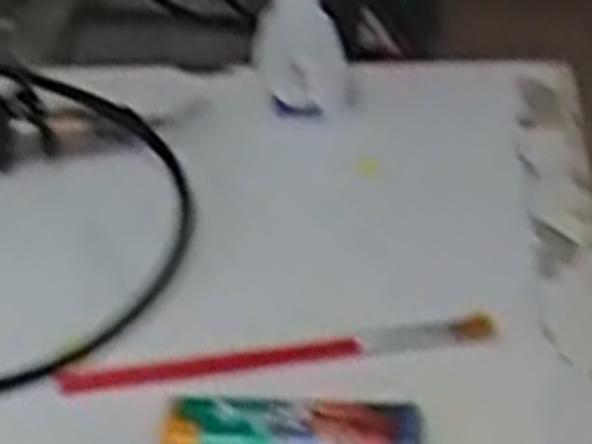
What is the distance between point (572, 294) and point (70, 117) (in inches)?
8.30

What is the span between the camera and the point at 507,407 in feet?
1.465

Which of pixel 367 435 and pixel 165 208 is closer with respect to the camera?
pixel 367 435

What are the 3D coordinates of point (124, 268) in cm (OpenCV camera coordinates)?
(-6.3, 1.7, 52.3)

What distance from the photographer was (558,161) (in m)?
0.557

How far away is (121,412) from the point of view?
0.446m

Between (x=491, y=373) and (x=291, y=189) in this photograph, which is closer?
(x=491, y=373)

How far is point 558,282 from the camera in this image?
1.624 ft

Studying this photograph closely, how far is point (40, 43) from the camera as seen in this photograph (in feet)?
2.452

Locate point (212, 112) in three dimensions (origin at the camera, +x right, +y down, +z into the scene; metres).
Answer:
(-0.034, -0.045, 0.581)

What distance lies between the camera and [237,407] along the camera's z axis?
1.443ft

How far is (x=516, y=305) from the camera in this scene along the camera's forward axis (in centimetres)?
48.9

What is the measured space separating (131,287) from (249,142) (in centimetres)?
8.6

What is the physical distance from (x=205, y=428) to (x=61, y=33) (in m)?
0.383

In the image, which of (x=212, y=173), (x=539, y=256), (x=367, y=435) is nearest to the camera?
(x=367, y=435)

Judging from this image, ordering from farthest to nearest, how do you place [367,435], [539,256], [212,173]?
1. [212,173]
2. [539,256]
3. [367,435]

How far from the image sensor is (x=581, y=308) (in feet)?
1.589

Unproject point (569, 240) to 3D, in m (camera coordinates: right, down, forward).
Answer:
(0.099, 0.007, 0.516)

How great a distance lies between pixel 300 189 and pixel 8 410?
0.154 meters

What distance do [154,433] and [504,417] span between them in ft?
0.357

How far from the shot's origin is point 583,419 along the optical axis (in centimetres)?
44.1

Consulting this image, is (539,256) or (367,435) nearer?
(367,435)

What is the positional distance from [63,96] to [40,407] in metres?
0.164
